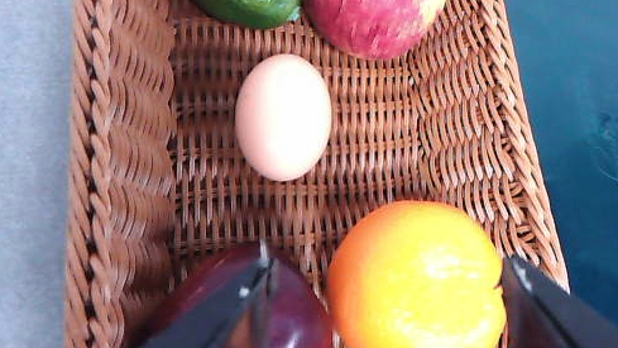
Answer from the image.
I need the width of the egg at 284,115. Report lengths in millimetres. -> 43 millimetres
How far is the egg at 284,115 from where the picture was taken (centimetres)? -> 25.0 centimetres
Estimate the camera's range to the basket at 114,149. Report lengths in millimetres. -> 212 millimetres
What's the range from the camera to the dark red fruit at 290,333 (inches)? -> 8.0 inches
